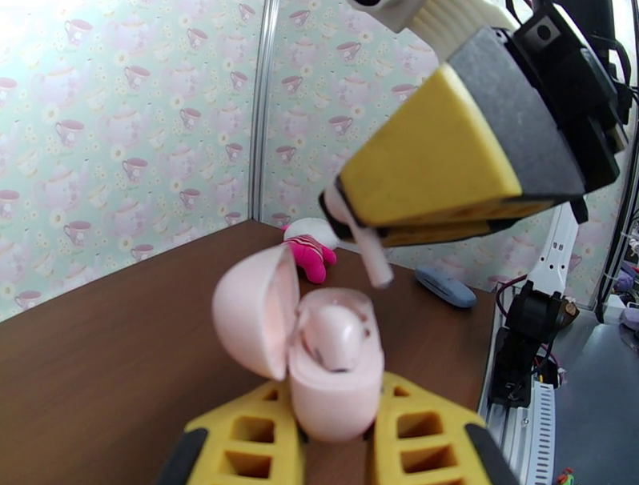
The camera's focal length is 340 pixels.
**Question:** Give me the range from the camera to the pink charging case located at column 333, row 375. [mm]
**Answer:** 63

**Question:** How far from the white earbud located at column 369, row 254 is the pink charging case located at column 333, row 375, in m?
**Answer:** 0.032

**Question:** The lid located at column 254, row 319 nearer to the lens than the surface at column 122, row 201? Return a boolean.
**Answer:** true

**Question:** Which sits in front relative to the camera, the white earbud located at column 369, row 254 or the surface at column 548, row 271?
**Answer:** white earbud located at column 369, row 254

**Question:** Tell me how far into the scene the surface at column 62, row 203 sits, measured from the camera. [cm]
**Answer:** 50.2

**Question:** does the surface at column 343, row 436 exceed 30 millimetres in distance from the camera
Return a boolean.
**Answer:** true

